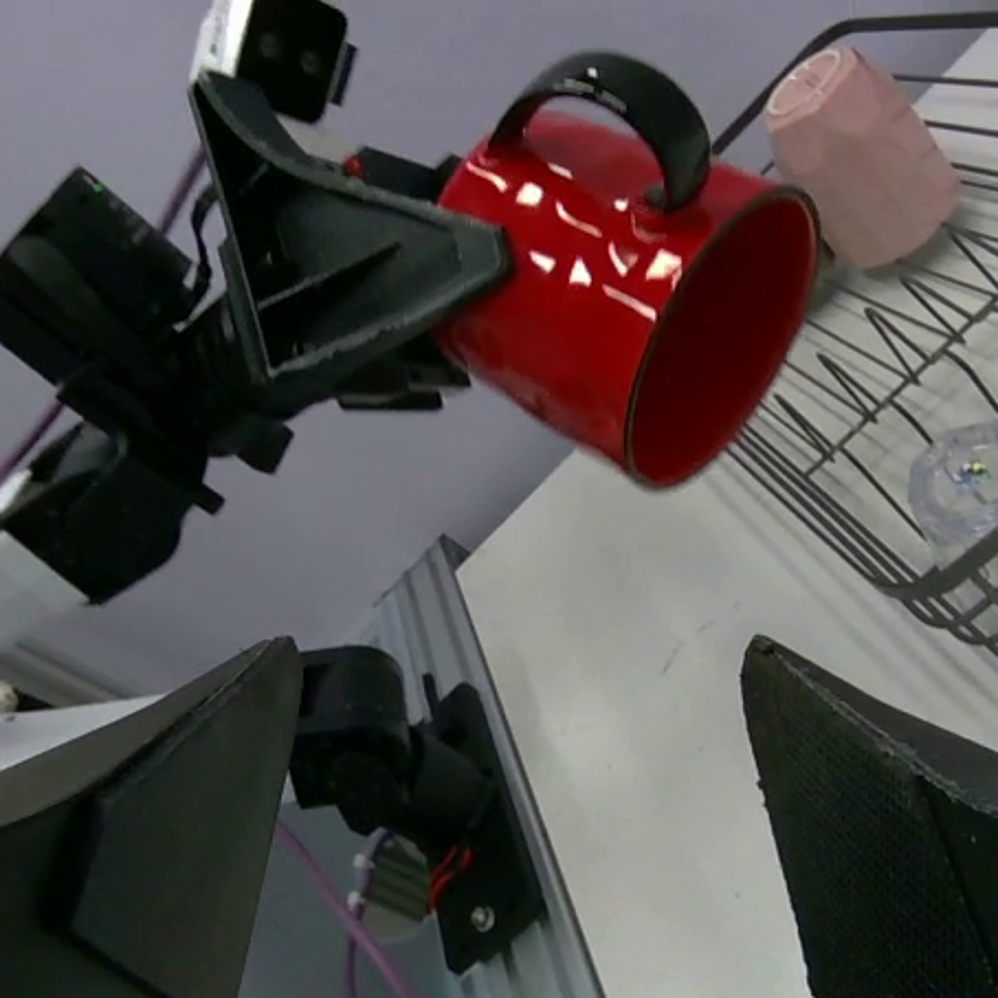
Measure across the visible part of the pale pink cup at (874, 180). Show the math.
Real size ~ 12.8 cm
Edge pixels: (798, 66), (919, 247)
Size in pixels = sqrt((919 - 798)**2 + (247 - 66)**2) = 218 px
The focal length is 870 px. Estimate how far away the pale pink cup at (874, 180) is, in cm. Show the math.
Depth = focal length * real size / size in pixels = 870 * 12.8 / 218 = 51.1 cm
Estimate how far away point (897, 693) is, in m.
0.395
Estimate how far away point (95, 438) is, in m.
0.354
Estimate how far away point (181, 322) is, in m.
0.328
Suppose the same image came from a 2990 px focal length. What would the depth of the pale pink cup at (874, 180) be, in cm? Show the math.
Depth = focal length * real size / size in pixels = 2990 * 12.8 / 218 = 175.6 cm
